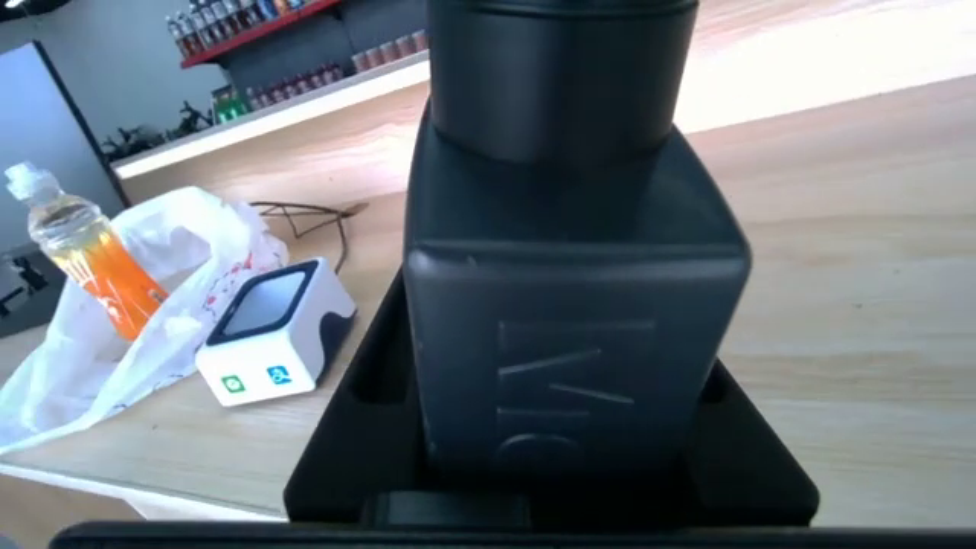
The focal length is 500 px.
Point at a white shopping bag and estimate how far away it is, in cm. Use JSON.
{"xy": [199, 238], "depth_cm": 68.8}
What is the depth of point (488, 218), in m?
0.054
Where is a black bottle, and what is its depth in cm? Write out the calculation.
Pixel: (577, 246)
Endpoints: (406, 240), (746, 240)
Size in pixels = 746 - 406 = 340 px
True size: about 3.7 cm
Depth = focal length * true size / size in pixels = 500 * 3.7 / 340 = 5.4 cm
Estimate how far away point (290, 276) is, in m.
0.457
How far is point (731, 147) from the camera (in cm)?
48.7
